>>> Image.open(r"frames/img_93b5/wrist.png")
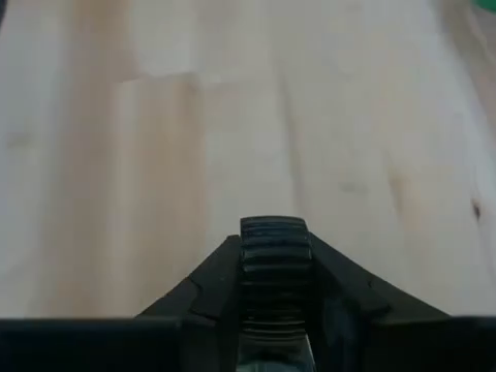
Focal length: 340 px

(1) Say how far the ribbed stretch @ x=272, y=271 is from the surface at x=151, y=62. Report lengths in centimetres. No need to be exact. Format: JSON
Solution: {"estimate_cm": 15}
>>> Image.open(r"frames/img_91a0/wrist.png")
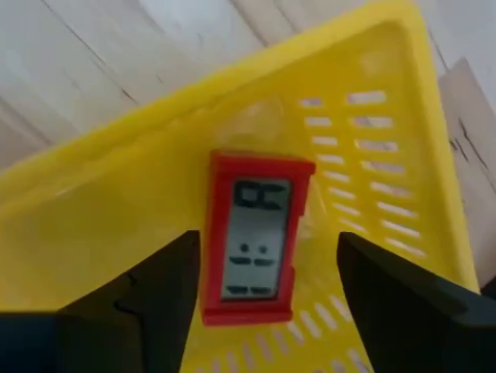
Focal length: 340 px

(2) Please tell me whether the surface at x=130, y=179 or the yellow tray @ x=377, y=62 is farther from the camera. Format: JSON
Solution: {"estimate": "surface at x=130, y=179"}
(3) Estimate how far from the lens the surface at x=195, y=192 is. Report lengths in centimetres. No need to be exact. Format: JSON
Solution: {"estimate_cm": 12}
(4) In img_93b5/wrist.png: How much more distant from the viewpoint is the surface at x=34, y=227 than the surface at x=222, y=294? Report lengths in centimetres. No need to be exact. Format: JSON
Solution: {"estimate_cm": 10}
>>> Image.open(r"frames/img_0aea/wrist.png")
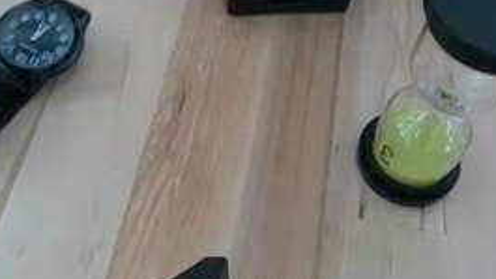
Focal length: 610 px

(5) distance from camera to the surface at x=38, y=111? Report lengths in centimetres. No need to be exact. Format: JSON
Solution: {"estimate_cm": 26}
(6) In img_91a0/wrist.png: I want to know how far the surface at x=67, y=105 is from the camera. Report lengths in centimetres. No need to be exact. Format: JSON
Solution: {"estimate_cm": 11}
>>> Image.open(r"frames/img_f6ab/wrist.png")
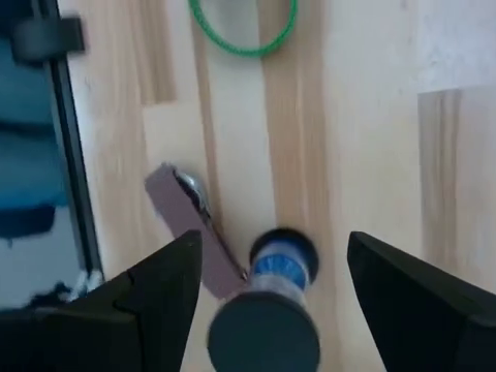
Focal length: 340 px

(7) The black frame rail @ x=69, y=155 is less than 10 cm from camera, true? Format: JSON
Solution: {"estimate": false}
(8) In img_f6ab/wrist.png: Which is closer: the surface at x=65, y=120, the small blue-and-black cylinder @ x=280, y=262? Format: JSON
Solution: {"estimate": "small blue-and-black cylinder @ x=280, y=262"}
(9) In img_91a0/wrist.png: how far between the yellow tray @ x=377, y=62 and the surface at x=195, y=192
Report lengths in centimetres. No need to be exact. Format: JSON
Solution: {"estimate_cm": 7}
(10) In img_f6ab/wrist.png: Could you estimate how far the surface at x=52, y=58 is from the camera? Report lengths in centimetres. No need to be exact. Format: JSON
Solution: {"estimate_cm": 24}
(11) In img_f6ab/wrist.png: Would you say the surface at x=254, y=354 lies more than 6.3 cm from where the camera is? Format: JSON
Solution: {"estimate": true}
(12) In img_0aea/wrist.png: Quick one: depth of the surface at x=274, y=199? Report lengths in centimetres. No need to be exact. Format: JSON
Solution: {"estimate_cm": 25}
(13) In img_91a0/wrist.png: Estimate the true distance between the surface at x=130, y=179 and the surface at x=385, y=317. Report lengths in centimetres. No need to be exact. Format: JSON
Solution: {"estimate_cm": 9}
